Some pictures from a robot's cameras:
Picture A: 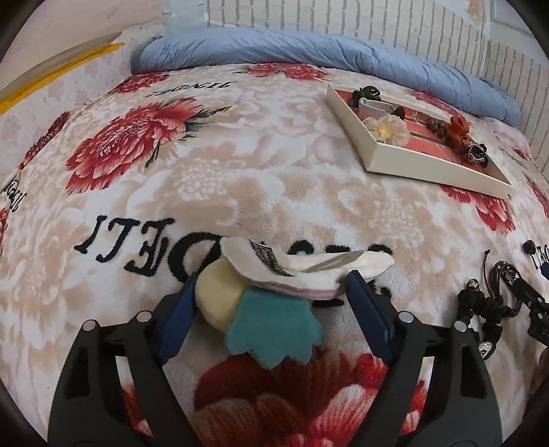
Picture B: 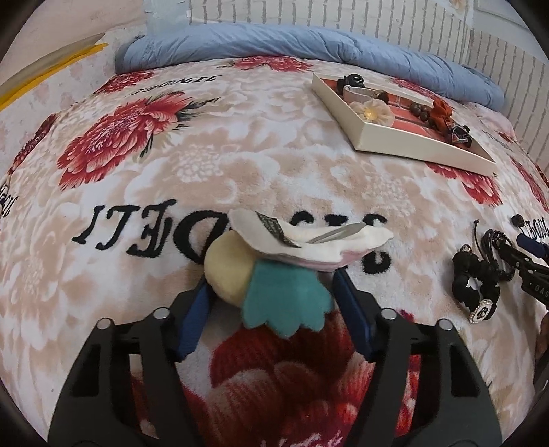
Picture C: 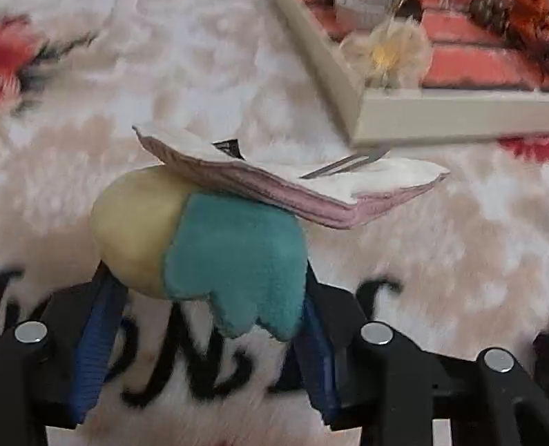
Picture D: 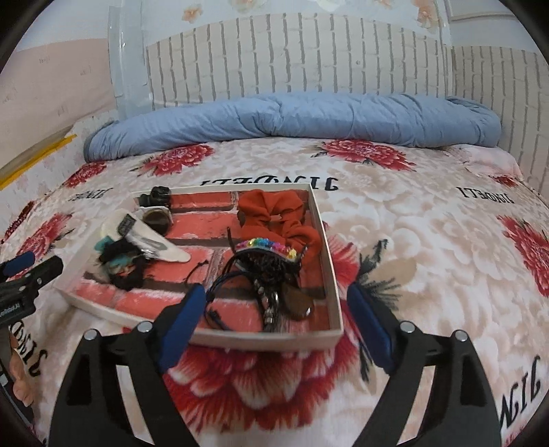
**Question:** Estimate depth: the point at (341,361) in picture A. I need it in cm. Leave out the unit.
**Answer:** 9.7

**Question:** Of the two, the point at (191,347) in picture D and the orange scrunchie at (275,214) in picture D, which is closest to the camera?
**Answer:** point at (191,347) in picture D

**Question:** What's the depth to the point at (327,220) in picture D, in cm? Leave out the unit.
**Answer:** 29.8

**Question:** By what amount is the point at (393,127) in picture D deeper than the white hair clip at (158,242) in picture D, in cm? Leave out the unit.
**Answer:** 34.9

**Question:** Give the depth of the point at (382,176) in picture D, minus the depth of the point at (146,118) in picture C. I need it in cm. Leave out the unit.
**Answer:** 13.3

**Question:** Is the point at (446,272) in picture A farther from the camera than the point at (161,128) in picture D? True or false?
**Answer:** false

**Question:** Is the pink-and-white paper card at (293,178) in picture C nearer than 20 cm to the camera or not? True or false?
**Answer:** true

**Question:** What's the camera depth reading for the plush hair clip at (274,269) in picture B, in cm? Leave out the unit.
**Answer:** 9.7

